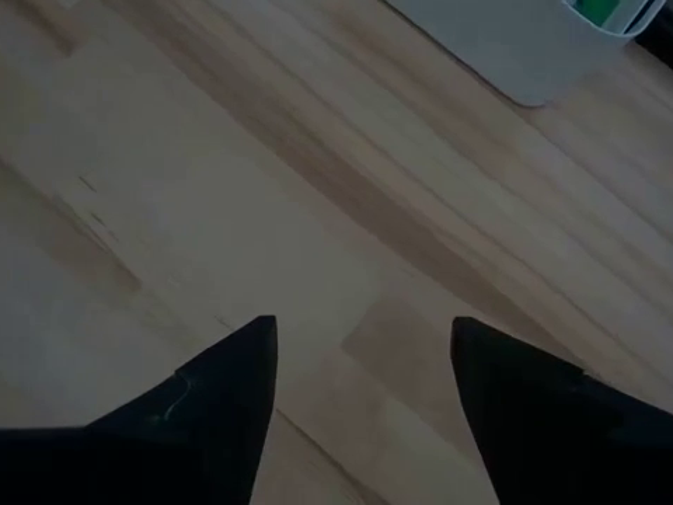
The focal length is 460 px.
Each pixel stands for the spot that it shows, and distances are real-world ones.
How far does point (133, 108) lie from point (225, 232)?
9.8cm

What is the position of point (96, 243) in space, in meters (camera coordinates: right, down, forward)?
(-0.135, -0.005, 0.251)

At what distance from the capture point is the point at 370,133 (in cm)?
30.1

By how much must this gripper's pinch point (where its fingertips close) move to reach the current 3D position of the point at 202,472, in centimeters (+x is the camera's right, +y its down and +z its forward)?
(-2.6, 1.0, -5.0)

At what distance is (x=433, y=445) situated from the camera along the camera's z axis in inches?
9.96

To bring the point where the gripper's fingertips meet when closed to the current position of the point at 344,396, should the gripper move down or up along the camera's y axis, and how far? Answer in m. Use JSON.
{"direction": "down", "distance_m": 0.060}

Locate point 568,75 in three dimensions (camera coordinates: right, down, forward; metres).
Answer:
(0.143, -0.109, 0.283)

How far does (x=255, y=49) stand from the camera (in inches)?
11.95

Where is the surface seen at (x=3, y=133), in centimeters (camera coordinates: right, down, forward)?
(-19.4, -6.9, 25.8)

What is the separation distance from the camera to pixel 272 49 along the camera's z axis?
0.306 m

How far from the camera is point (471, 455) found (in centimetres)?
25.5

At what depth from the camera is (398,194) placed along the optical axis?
292mm

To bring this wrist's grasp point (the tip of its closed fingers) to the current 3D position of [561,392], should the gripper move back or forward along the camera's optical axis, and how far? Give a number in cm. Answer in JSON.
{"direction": "back", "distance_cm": 4.1}

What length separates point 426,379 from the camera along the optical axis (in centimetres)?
26.3

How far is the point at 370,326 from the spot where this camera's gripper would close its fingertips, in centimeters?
15.8

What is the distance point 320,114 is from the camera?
0.299 metres

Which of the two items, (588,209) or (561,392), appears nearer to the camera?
(561,392)

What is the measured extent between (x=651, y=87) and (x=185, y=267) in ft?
1.216

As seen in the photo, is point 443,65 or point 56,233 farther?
point 443,65

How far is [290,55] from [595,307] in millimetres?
259

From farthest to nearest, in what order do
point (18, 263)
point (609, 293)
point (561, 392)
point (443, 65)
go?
point (443, 65), point (609, 293), point (18, 263), point (561, 392)

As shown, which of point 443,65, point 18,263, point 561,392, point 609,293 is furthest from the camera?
point 443,65

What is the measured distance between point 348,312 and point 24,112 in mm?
225

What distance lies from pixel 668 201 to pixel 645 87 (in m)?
0.095

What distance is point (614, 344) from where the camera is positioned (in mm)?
290

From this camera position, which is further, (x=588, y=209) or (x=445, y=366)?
(x=588, y=209)

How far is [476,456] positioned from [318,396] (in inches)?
3.74
